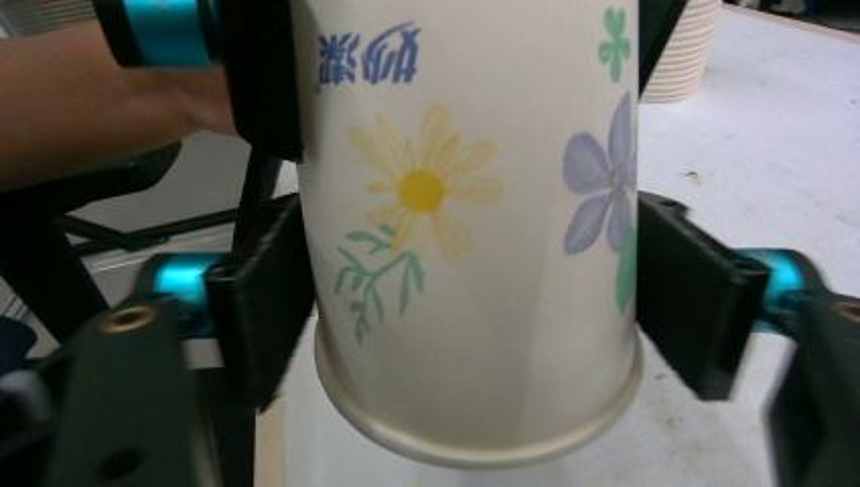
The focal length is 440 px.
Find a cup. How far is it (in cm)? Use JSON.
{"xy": [467, 171], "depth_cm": 7.3}
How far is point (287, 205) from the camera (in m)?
0.102
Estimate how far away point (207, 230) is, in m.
1.471
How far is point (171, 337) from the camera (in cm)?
6.5
